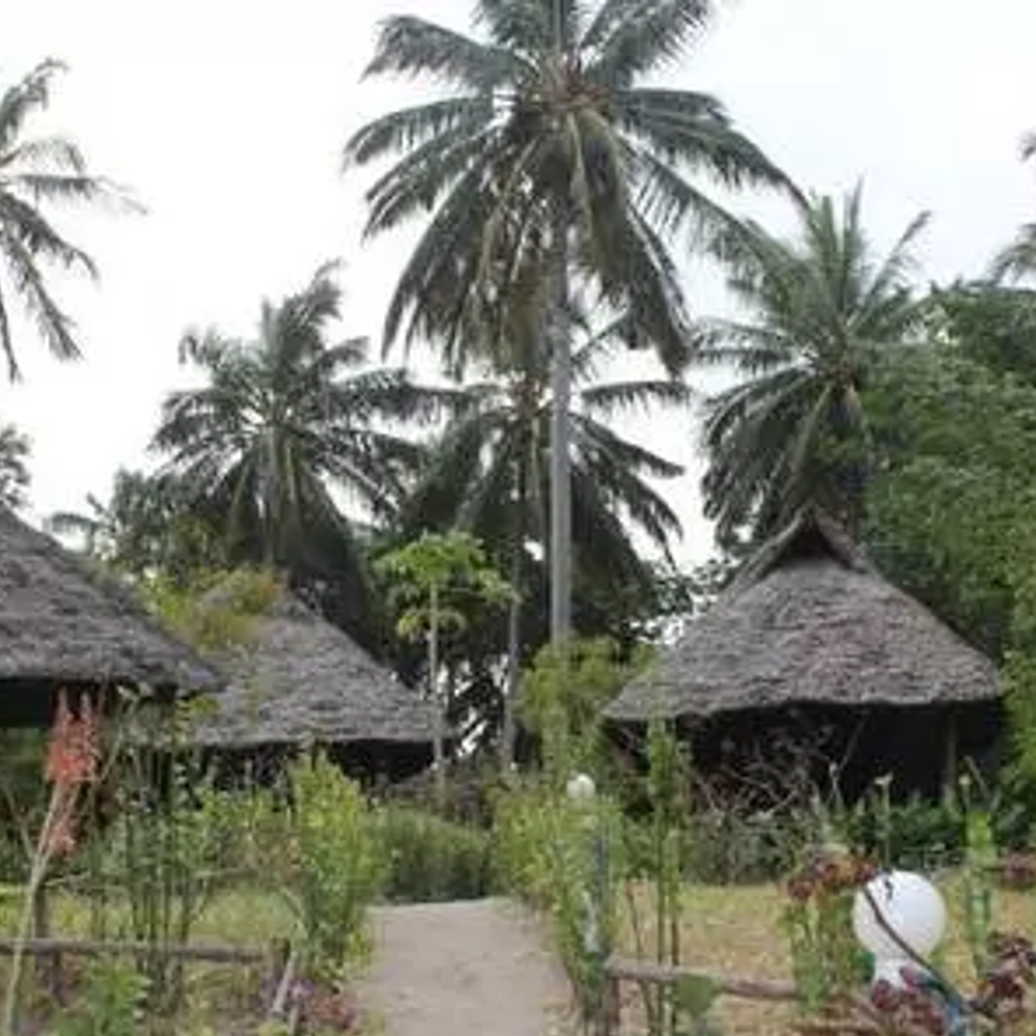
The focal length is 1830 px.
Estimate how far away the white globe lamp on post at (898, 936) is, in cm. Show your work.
Endpoints: (899, 869), (899, 989)
Physical size ≈ 21.0 cm
Size in pixels = 989 - 869 = 120 px
Depth = focal length × physical size / size in pixels = 1830 × 21.0 / 120 = 320.2 cm
